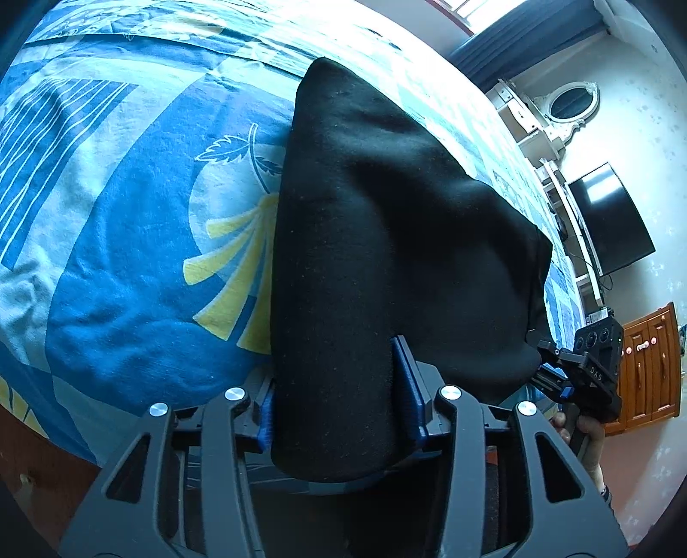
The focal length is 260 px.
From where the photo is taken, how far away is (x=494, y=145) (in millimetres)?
580

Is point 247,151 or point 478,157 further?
point 478,157

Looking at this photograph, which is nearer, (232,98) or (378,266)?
(378,266)

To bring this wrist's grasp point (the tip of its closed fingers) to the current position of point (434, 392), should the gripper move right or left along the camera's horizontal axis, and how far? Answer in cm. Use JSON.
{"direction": "right", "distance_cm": 3.1}

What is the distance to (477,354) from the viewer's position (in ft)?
0.53

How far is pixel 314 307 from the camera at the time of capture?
90 millimetres

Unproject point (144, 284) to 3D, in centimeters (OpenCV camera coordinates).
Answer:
(-8.8, 0.3, 9.3)

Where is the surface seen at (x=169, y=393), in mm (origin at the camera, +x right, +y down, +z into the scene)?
(-73, 49, 86)

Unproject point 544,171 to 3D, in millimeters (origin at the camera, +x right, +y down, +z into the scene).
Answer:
(1700, -899, 1636)

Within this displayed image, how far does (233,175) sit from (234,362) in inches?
4.02

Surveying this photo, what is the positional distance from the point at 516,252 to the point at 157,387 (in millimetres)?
293

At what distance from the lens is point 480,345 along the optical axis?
0.549ft

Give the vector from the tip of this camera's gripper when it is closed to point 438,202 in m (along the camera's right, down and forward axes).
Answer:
(0.059, -0.082, 0.024)

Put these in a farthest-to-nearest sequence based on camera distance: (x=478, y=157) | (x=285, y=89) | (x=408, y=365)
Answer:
(x=478, y=157) → (x=285, y=89) → (x=408, y=365)

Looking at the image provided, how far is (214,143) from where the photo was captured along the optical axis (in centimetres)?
13.6

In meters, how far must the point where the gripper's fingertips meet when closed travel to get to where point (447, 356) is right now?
0.07

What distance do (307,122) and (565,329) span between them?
0.65m

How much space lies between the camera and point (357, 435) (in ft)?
0.26

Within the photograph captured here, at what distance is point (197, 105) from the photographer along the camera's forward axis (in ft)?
0.45

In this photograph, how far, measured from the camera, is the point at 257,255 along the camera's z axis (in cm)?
12.9

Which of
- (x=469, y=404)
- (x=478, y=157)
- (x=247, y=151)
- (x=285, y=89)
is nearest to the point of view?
(x=469, y=404)

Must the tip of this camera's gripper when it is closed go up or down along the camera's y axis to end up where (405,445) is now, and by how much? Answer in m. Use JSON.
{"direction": "down", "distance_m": 0.028}

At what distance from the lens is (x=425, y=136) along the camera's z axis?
171 millimetres

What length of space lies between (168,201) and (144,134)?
0.192ft

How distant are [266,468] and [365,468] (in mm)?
56

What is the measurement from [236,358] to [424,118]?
0.40 m

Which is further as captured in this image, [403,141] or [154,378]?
[403,141]
